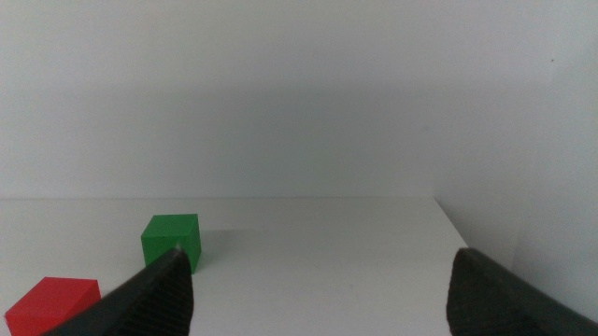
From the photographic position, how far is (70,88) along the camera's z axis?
2.002 feet

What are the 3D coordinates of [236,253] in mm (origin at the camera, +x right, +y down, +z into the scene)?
(-69, 103, 520)

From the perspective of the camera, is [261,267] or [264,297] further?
[261,267]

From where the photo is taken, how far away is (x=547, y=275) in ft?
2.027

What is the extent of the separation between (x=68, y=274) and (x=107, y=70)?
286 mm

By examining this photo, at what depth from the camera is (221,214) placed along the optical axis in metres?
0.620

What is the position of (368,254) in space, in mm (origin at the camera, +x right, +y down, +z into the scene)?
(92, 103, 514)

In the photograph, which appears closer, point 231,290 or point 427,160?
point 231,290

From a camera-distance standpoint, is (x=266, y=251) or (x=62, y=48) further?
(x=62, y=48)

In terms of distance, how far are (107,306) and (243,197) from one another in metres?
0.589

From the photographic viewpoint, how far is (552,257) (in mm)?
605

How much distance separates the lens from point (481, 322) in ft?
0.331

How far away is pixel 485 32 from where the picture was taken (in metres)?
0.574

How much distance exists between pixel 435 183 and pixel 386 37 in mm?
236

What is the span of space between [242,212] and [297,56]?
23.9cm

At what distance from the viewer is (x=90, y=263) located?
19.94 inches

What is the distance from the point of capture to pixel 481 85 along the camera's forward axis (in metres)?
0.600

